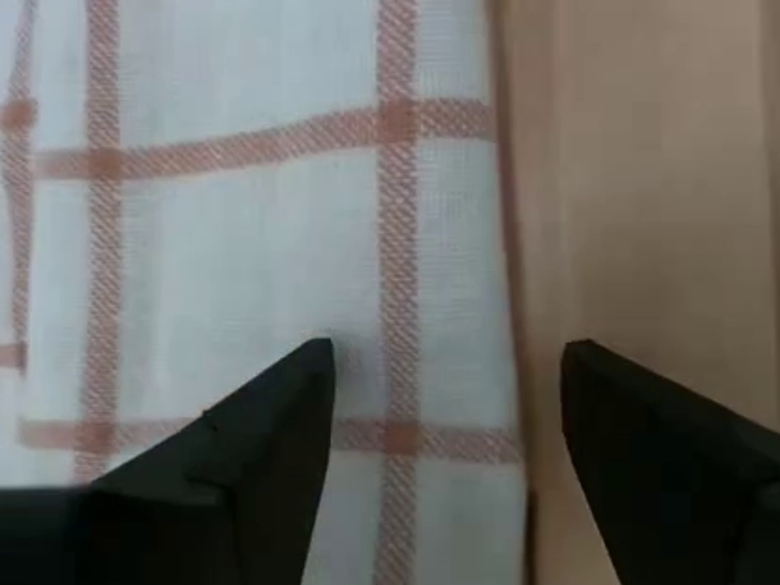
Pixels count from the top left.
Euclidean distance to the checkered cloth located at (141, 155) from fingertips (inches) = 3.1
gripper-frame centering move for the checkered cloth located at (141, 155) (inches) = left 2.5, then up 1.3
